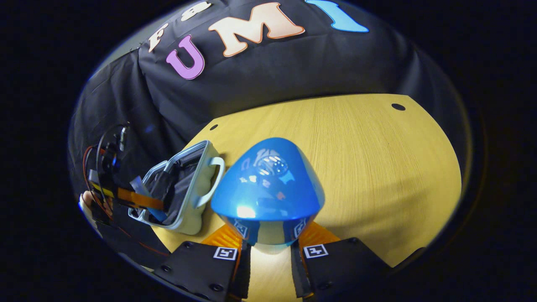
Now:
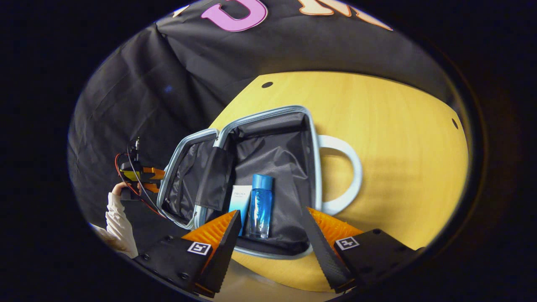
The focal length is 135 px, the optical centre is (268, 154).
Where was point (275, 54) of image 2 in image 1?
[217, 99]
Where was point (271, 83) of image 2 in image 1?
[216, 125]
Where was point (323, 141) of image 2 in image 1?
[213, 161]
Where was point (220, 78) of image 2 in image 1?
[185, 122]
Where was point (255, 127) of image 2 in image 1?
[188, 158]
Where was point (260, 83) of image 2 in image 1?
[210, 126]
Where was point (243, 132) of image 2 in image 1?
[182, 163]
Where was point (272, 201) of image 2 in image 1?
hidden
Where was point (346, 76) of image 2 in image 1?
[271, 107]
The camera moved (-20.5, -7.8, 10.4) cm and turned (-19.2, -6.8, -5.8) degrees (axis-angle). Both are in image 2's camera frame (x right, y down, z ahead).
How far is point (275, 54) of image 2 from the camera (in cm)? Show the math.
Same point in image 1: (217, 99)
Lens distortion: too large to triangulate
Depth ≈ 45.7 cm
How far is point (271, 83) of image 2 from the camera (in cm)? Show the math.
Same point in image 1: (216, 125)
Lens distortion: too large to triangulate
Depth ≈ 56.8 cm
